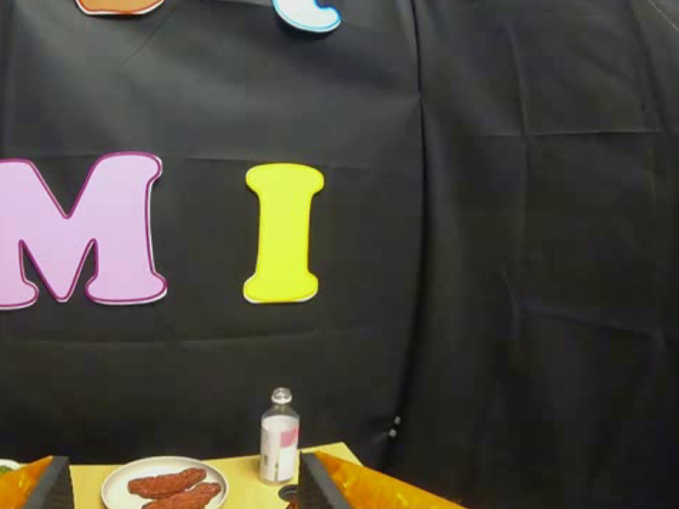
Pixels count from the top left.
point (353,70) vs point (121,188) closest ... Point (121,188)
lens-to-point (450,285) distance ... 39.9 inches
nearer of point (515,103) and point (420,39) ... Point (515,103)
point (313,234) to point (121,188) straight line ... 15.5 inches
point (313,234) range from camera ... 36.9 inches
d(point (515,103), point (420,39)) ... 14.9 inches
